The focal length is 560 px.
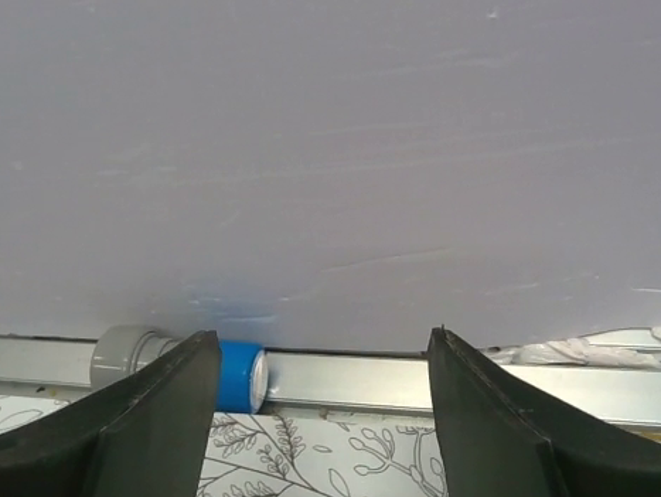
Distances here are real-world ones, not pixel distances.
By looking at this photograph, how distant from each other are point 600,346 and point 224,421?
14.5cm

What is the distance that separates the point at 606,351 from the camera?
0.208 metres

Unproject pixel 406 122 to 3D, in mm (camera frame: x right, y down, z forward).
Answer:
(21, -34, 151)

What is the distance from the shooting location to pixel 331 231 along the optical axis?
18.4 centimetres

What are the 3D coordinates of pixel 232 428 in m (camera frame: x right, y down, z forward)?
(-0.036, 0.066, 0.200)

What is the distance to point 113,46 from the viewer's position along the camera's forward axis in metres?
0.144

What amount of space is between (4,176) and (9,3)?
0.065m

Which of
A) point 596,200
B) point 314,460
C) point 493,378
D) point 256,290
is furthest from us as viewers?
point 256,290

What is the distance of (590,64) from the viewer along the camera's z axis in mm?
133

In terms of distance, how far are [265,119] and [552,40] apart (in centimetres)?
7.5

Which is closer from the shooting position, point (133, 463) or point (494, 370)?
point (133, 463)

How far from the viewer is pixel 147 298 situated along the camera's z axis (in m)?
0.223

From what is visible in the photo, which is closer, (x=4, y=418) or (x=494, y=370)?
(x=494, y=370)

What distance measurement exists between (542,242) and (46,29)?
0.156 metres

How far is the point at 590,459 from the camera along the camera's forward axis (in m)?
0.064

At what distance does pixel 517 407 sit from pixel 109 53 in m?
0.130

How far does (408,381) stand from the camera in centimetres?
21.6

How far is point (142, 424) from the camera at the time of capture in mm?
88

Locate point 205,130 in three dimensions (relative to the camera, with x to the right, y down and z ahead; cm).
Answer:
(-3.6, -3.4, 16.1)

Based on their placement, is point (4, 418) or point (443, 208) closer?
point (443, 208)

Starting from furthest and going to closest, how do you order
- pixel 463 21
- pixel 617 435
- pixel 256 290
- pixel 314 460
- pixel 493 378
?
pixel 256 290
pixel 314 460
pixel 463 21
pixel 493 378
pixel 617 435

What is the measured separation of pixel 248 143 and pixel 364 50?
4.5 cm

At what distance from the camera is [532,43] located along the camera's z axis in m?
0.131
